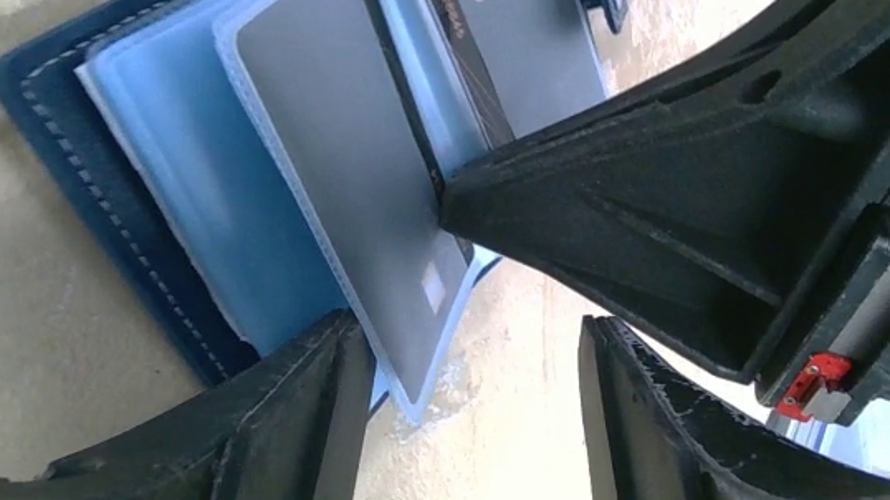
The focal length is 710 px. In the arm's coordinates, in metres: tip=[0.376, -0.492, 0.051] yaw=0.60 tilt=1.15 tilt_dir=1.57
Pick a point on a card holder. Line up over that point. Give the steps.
Card holder: at (101, 113)
Going straight down, the gripper lands at: (397, 315)
Gap right in the image ≈ -0.065 m
Gap up in the image ≈ 0.038 m
Image right, in the arm's axes = (cos(yaw), sin(yaw)) = (cos(0.60), sin(0.60)) = (0.825, 0.565)
Image up, in the arm's axes = (-sin(yaw), cos(yaw)) = (-0.565, 0.825)
Move = gap right × image right + gap up × image up = -0.065 × (0.825, 0.565) + 0.038 × (-0.565, 0.825) = (-0.075, -0.005) m
Goal = tip + move = (0.376, -0.492) + (-0.075, -0.005) = (0.301, -0.497) m
Distance to move = √((-0.075)² + (-0.005)²) = 0.075 m
Lined up to begin with (within 0.02 m)? 0.075 ≥ 0.02, so no
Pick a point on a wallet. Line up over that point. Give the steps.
Wallet: at (257, 108)
Going straight down, the gripper lands at: (397, 315)
Gap right in the image ≈ -0.041 m
Gap up in the image ≈ 0.041 m
Image right, in the arm's axes = (cos(yaw), sin(yaw)) = (cos(0.60), sin(0.60)) = (0.825, 0.565)
Image up, in the arm's axes = (-sin(yaw), cos(yaw)) = (-0.565, 0.825)
Move = gap right × image right + gap up × image up = -0.041 × (0.825, 0.565) + 0.041 × (-0.565, 0.825) = (-0.057, 0.011) m
Goal = tip + move = (0.376, -0.492) + (-0.057, 0.011) = (0.319, -0.481) m
Distance to move = √((-0.057)² + 0.011²) = 0.058 m
Lined up to begin with (within 0.02 m)? 0.058 ≥ 0.02, so no
